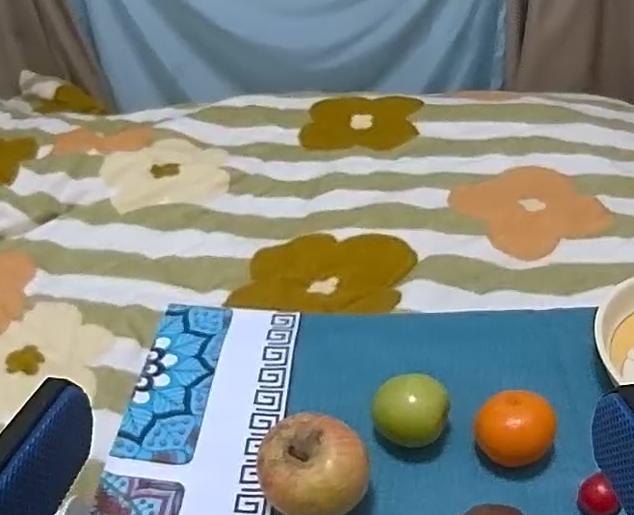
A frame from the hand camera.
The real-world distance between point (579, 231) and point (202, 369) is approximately 71 cm.
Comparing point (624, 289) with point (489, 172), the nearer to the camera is point (624, 289).
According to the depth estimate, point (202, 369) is 49 cm from the camera.
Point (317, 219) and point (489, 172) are 36 cm apart.
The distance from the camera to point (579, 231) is 93 cm.
